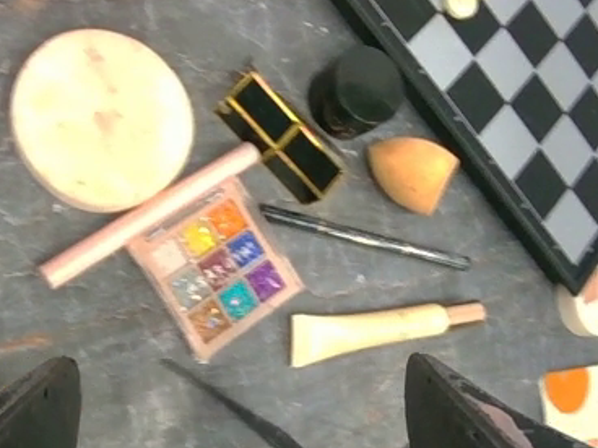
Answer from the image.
Any idea how far the surface at [177, 91] is from the surface at [98, 38], in m? Answer: 0.046 m
Which is farther from the spot the photo was taken from, the surface at [590, 38] or the surface at [376, 164]? Answer: the surface at [590, 38]
How far away does the surface at [293, 234] sit from the point where this was shot, in m? Answer: 0.395 m
From where this photo was taken, how far away is the surface at [13, 51], in m? Answer: 0.339 m
What is the true 3D distance from the surface at [590, 38] to the surface at [13, 51], in m? Answer: 0.377 m
